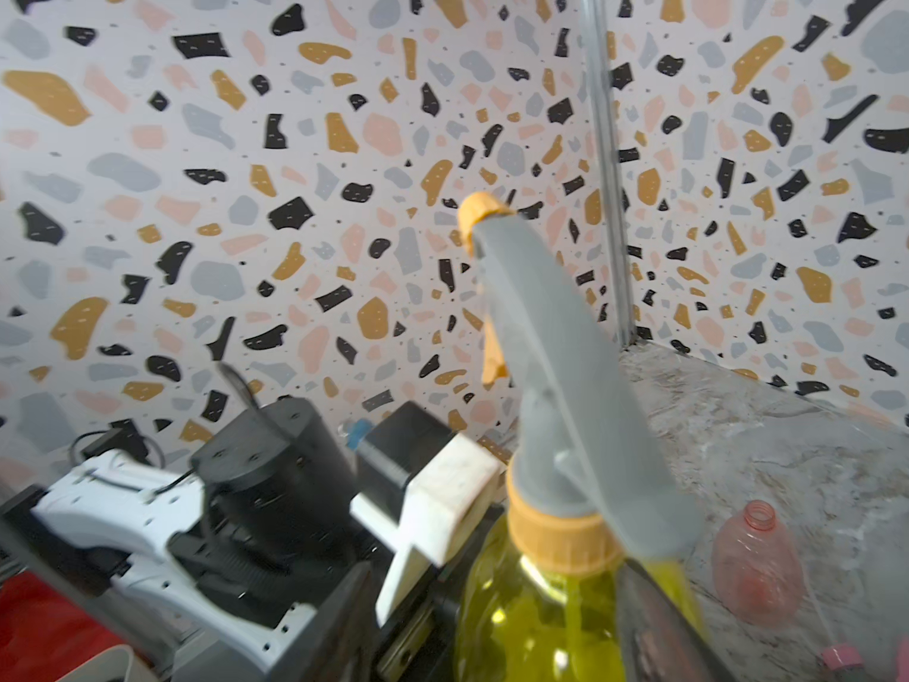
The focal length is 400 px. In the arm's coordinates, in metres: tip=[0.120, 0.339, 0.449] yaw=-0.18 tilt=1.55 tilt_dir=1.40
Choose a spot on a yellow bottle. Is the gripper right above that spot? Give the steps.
Yellow bottle: pixel (539, 637)
Spot straight below the gripper: (521, 635)
Gap right in the image: about 0.005 m
Gap up in the image: about -0.001 m
Image right, in the arm's axes = (cos(yaw), sin(yaw)) = (cos(-0.18), sin(-0.18)) = (0.984, -0.179)
Image up, in the arm's axes = (-sin(yaw), cos(yaw)) = (0.179, 0.984)
Move = gap right * image right + gap up * image up = 0.005 * (0.984, -0.179) + (-0.001) * (0.179, 0.984) = (0.005, -0.002) m
Goal = tip + move = (0.120, 0.339) + (0.005, -0.002) = (0.125, 0.337) m
Length of the move = sqrt(0.005^2 + (-0.002)^2) = 0.005 m
Lined up (within 0.02 m)? 0.005 < 0.02, so yes
